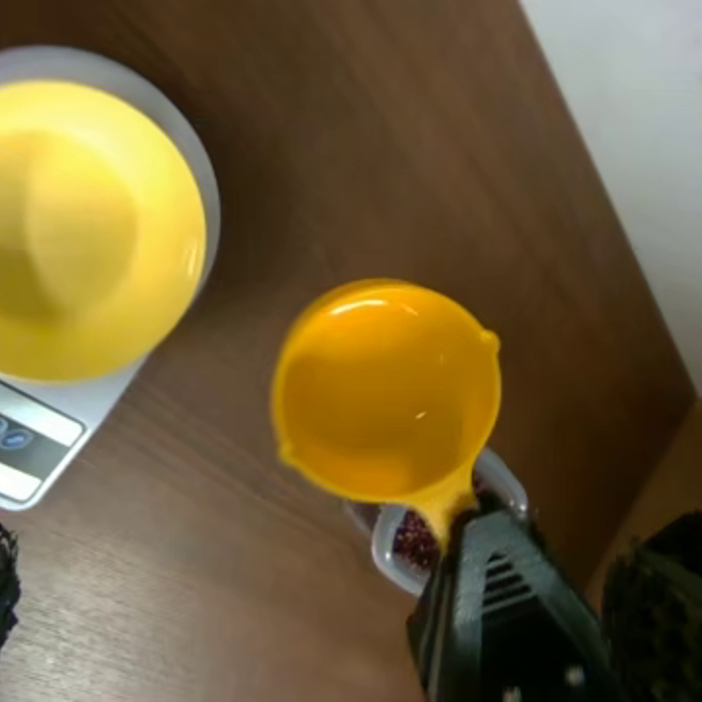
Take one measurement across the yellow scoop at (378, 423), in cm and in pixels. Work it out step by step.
True span: about 6.5 cm
Edge pixels: (343, 495), (441, 296)
Span in the image = sqrt((441 - 343)^2 + (495 - 296)^2) = 222 px
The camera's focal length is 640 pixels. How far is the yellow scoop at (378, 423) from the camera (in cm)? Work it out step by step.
Distance = focal length * true span / span in the image = 640 * 6.5 / 222 = 18.7 cm
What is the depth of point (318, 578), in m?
0.521
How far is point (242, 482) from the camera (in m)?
0.447
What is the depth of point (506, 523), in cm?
19.1
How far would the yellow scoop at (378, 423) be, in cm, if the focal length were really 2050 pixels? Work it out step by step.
Distance = focal length * true span / span in the image = 2050 * 6.5 / 222 = 60.0 cm
